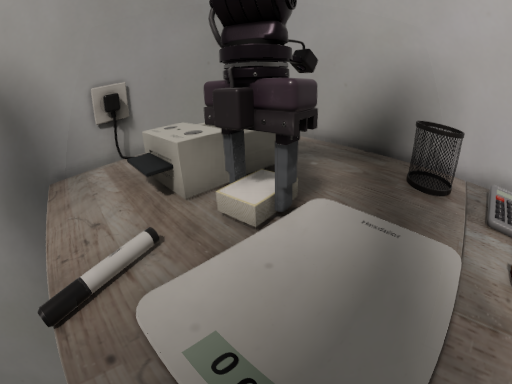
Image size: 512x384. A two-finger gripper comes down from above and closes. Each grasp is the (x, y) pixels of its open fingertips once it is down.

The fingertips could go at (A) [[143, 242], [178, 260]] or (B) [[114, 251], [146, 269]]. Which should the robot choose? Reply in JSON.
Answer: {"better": "B", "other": "off_balance"}

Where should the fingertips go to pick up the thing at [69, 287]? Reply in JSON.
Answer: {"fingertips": [[89, 264], [130, 289]]}

